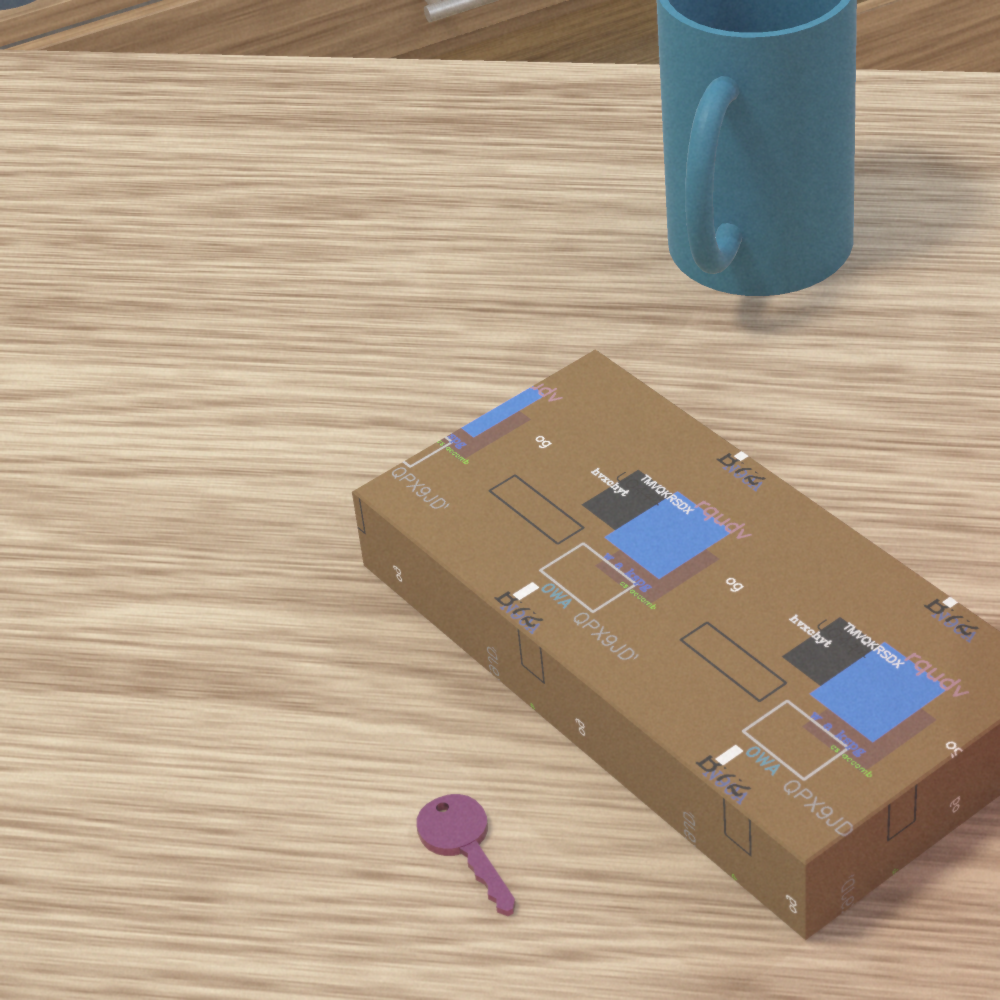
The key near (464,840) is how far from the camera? 30.9in
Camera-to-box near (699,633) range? 31.4in
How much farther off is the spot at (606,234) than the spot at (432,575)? 6.8in
